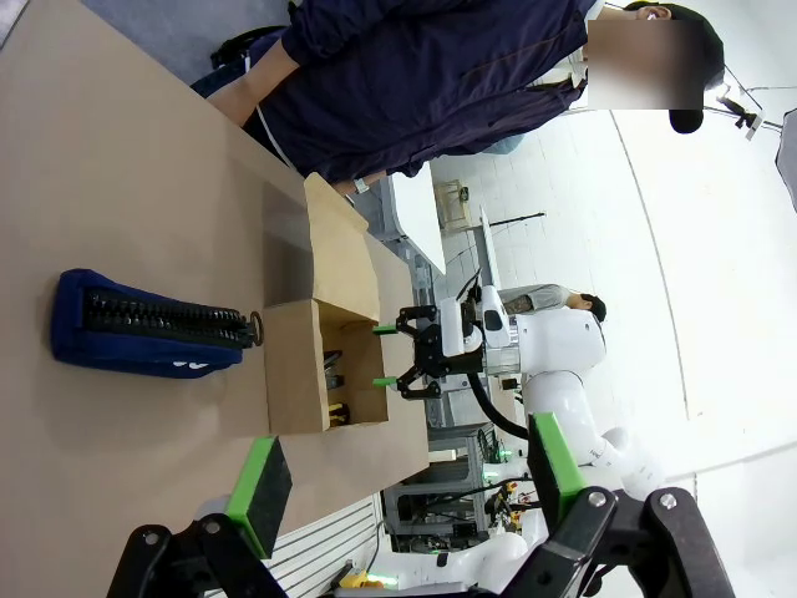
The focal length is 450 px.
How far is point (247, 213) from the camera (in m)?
0.621
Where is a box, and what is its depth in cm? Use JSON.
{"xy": [311, 318], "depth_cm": 59.5}
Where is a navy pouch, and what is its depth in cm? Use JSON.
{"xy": [115, 327], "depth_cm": 29.7}
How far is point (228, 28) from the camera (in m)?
1.751
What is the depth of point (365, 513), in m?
1.083
